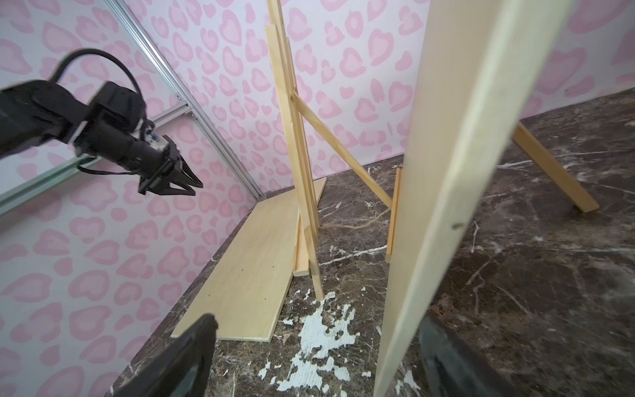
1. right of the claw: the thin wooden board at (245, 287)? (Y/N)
N
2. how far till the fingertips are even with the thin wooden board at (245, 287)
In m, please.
0.291
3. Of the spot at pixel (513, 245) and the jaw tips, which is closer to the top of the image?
the spot at pixel (513, 245)
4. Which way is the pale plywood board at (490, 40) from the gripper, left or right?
right
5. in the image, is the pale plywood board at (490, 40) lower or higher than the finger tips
higher
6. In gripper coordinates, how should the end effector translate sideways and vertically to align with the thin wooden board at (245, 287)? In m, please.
left by 0.154, down by 0.289
